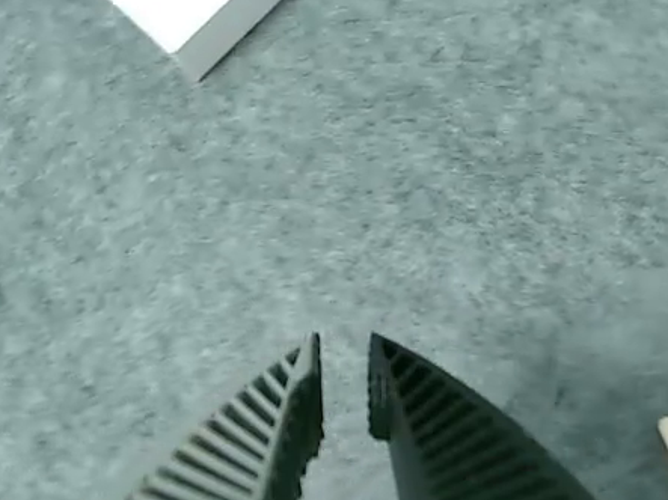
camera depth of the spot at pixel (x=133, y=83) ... 10.0 in.
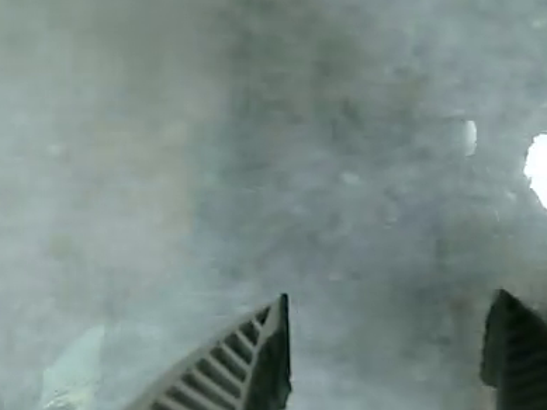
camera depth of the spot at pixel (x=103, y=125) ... 8.4 in.
